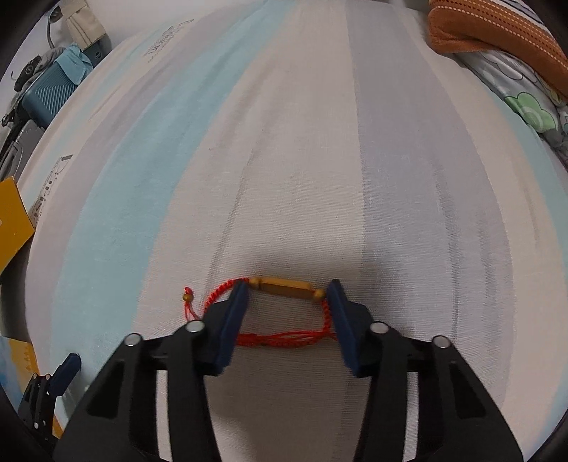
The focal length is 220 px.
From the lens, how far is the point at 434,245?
125 millimetres

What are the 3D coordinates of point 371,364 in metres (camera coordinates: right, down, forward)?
(0.028, 0.046, 0.061)

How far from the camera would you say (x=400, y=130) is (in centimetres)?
17.1

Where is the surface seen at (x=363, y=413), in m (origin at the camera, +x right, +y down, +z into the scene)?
(0.042, 0.103, 0.086)

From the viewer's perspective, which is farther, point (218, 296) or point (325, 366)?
point (218, 296)

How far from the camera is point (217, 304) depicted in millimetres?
92

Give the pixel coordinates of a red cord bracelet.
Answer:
[280, 313]

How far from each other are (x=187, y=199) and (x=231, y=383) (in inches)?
5.17

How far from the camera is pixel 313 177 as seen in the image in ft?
0.50

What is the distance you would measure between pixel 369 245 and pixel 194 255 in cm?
11.3

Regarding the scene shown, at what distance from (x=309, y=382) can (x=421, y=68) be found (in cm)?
42.1

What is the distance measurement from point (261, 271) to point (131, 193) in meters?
0.15

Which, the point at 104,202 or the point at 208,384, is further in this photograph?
the point at 104,202

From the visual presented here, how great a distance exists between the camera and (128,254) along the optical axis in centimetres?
13.8

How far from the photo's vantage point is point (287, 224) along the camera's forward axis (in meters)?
0.14

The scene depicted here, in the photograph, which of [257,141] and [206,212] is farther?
[257,141]

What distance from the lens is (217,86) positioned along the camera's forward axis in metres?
0.22

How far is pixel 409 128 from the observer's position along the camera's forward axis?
0.566 ft
